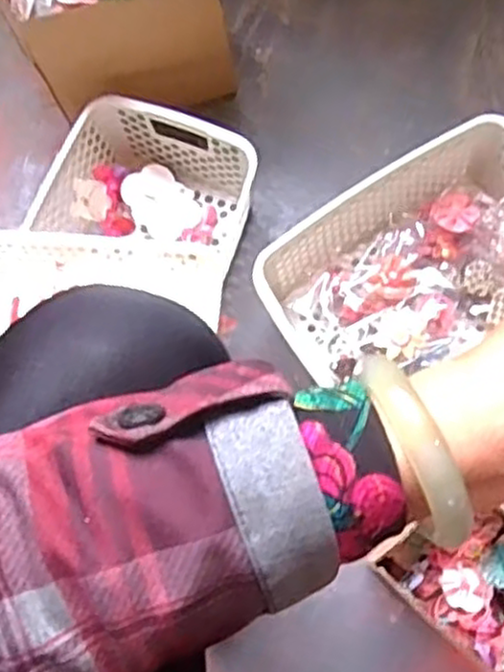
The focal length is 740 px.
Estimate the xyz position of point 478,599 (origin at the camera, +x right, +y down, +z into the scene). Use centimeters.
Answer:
(19.1, 22.2, 60.0)

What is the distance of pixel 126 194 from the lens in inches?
32.28

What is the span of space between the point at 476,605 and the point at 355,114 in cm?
54.3

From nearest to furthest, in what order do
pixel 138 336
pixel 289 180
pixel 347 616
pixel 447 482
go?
pixel 447 482 < pixel 138 336 < pixel 347 616 < pixel 289 180

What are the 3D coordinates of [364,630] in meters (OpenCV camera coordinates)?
(0.110, 0.289, 0.703)

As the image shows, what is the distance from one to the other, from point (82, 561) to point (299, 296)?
22.56 inches

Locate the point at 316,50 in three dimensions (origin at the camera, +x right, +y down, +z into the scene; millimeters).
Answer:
(75, -324, 873)

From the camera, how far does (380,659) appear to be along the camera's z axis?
0.694 meters

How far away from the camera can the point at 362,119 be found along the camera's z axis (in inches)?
33.60

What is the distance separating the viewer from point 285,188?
33.30 inches

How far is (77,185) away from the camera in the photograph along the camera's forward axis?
79.9cm

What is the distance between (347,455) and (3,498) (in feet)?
0.382

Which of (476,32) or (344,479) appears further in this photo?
(476,32)

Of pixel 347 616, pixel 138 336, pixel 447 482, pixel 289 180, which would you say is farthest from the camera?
pixel 289 180

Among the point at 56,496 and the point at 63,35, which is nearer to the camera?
the point at 56,496

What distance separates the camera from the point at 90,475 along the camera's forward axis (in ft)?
0.817

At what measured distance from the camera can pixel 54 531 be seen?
0.241 metres

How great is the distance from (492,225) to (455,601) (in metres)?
0.382

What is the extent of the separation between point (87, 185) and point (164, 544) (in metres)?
0.624

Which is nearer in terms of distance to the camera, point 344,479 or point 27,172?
point 344,479

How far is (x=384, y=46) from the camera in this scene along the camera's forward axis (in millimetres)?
873

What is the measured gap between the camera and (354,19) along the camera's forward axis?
0.883 m

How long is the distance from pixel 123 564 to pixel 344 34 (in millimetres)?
780
